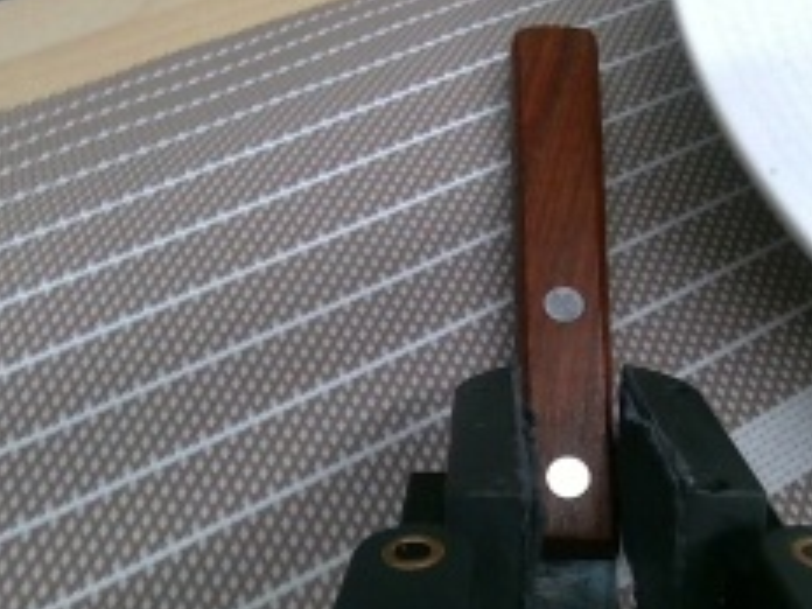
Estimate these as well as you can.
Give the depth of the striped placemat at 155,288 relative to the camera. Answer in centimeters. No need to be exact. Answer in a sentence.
From the lens, the striped placemat at 155,288 is about 12 centimeters away.
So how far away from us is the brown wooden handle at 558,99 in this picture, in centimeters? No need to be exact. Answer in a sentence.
In this image, the depth of the brown wooden handle at 558,99 is roughly 12 centimeters.
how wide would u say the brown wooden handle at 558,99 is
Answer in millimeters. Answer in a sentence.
The span of the brown wooden handle at 558,99 from edge to edge is 11 millimeters.
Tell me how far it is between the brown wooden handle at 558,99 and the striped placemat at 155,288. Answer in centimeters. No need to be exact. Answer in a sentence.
A string stretched from the brown wooden handle at 558,99 to the striped placemat at 155,288 would measure 7 centimeters.
